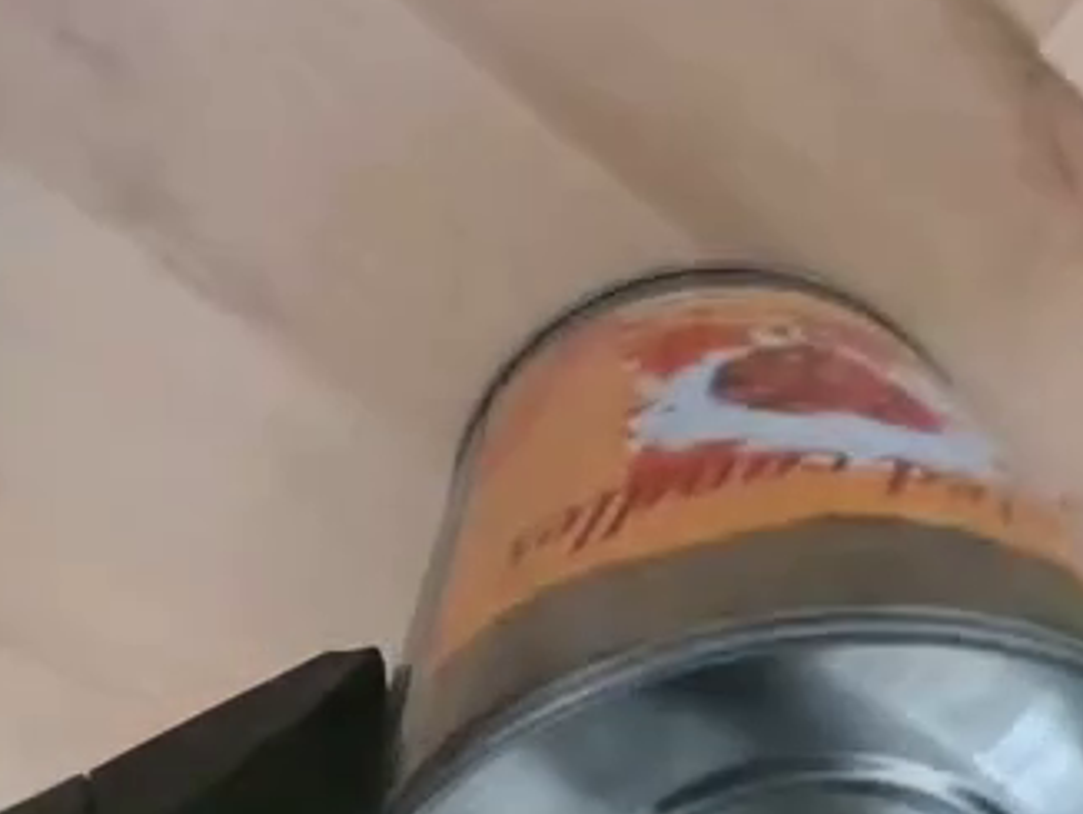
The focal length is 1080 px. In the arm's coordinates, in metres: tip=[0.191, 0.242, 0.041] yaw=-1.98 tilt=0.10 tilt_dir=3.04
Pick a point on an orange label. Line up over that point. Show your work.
Orange label: at (729, 410)
Going straight down, the gripper lands at: (790, 680)
Offset right in the picture ≈ -0.007 m
Offset up in the picture ≈ 0.028 m
Picture right, in the arm's axes = (cos(yaw), sin(yaw)) = (cos(-1.98), sin(-1.98)) = (-0.398, -0.917)
Picture up, in the arm's axes = (-sin(yaw), cos(yaw)) = (0.917, -0.398)
Move = offset right × picture right + offset up × picture up = -0.007 × (-0.398, -0.917) + 0.028 × (0.917, -0.398) = (0.028, -0.005) m
New position = tip + move = (0.191, 0.242) + (0.028, -0.005) = (0.219, 0.237) m
Length of the move = √(0.028² + (-0.005)²) = 0.028 m
Lined up before the move (within 0.02 m)? 0.028 ≥ 0.02, so no
